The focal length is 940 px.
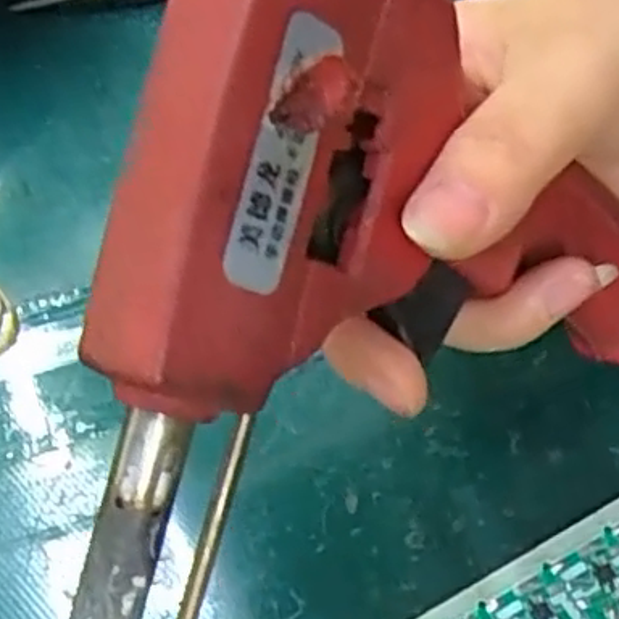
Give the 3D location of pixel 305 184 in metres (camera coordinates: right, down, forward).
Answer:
(-0.001, -0.021, 0.161)

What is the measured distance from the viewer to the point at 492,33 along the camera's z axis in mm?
204

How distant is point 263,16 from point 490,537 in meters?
0.150

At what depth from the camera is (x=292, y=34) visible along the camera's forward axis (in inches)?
6.14

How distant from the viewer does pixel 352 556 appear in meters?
0.242

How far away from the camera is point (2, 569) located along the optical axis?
240 millimetres

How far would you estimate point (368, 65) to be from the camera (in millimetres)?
168

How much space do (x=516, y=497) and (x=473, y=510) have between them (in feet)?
0.040

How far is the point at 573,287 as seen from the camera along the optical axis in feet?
0.658

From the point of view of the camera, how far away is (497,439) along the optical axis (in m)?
0.258

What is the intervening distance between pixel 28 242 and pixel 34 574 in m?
0.110

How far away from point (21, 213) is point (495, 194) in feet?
0.604

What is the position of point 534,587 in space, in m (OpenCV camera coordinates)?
(0.055, 0.068, 0.224)

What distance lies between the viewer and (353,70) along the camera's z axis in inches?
6.50

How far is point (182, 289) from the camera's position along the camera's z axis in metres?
0.149

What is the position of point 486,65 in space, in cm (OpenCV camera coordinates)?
(3.6, -5.0, 20.0)
